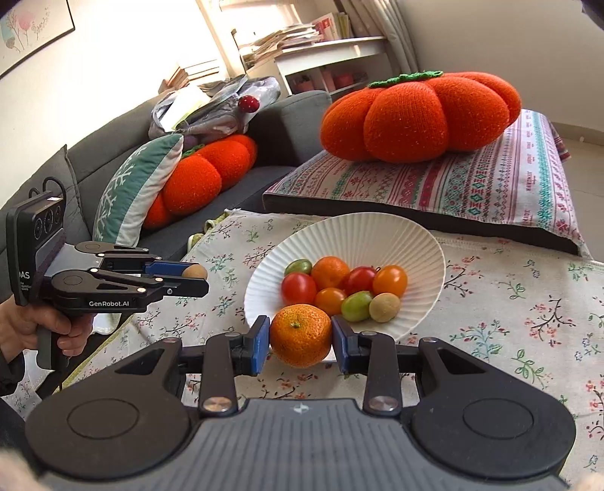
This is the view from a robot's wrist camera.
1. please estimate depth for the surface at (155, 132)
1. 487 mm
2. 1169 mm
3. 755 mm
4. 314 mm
3. 755 mm
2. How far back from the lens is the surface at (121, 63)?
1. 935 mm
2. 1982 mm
1. 935 mm
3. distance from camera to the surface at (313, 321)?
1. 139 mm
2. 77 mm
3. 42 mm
1. 139 mm
